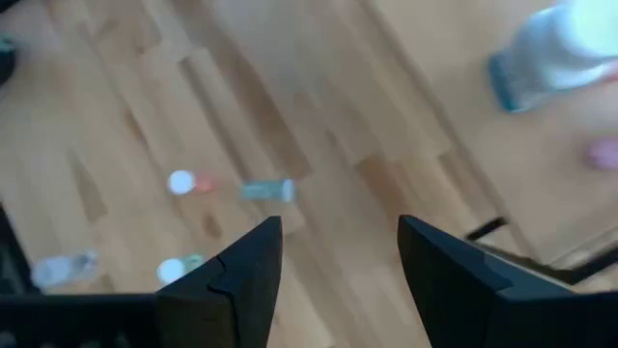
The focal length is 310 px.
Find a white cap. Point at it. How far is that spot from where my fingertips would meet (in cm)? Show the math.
Where the fingertips would meet: pixel (346, 228), depth ≈ 10.9 cm
White cap: pixel (181, 183), depth ≈ 34.9 cm
Ahead = object depth - fingertip depth = 34.9 - 10.9 = 24.0 cm
Right of the fingertips ≈ -16.2 cm
Down from the fingertips ≈ -1.0 cm
Straight-line distance = √(ahead² + right² + down²) = √(24.0² + (-16.2)² + (-1.0)²) = 29.0 cm
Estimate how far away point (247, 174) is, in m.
0.404
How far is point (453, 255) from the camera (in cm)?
7.4
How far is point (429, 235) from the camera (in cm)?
8.7
